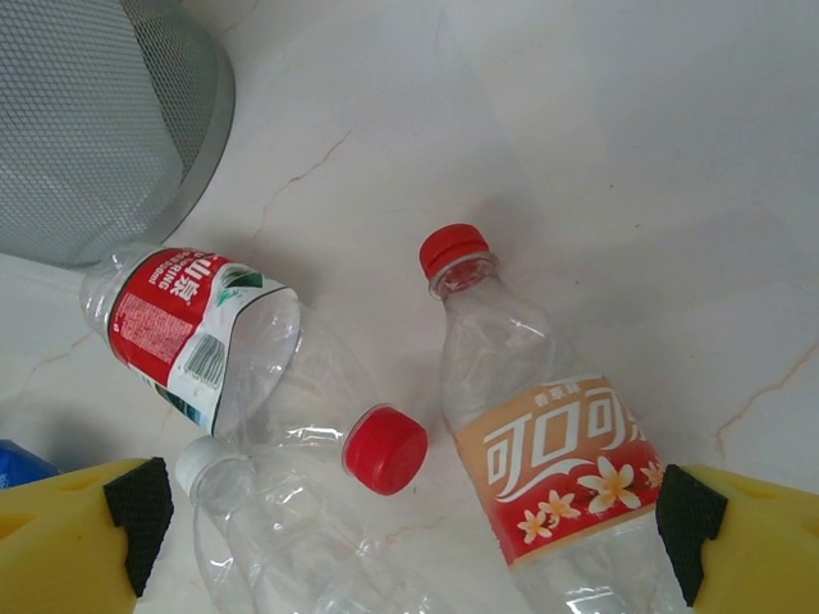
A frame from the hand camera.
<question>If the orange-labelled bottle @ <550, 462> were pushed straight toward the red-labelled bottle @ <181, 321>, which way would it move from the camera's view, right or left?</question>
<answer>left</answer>
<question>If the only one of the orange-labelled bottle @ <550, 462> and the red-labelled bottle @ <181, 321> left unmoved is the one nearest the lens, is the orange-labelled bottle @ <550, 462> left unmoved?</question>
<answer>yes</answer>
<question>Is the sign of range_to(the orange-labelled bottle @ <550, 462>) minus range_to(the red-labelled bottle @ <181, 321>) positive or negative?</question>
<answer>negative</answer>
